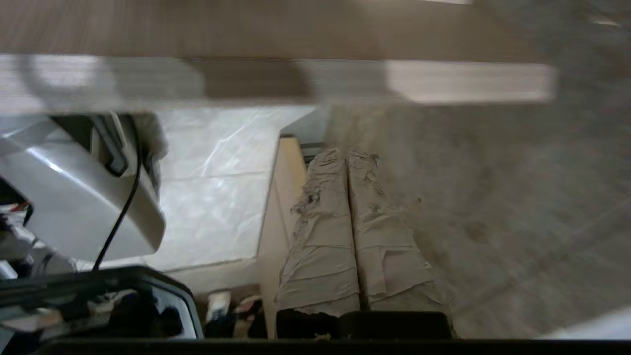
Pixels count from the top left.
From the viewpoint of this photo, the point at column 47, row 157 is 40.2 centimeters away.
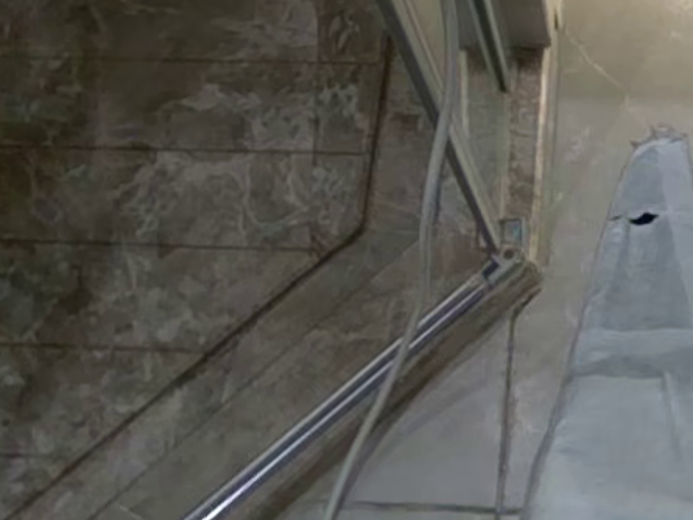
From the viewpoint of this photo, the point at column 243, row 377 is 71.5 centimeters away.
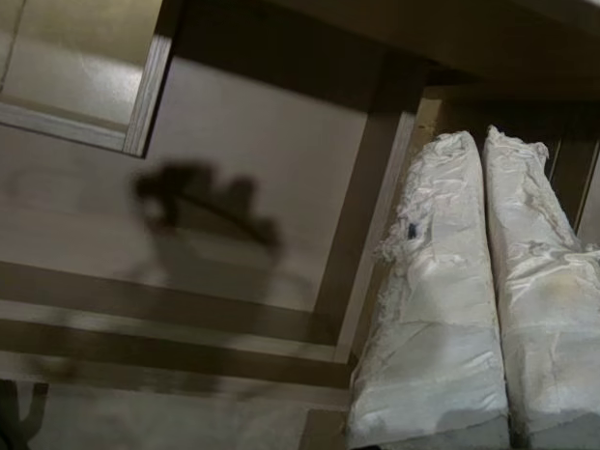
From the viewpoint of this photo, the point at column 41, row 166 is 69.3 centimeters away.
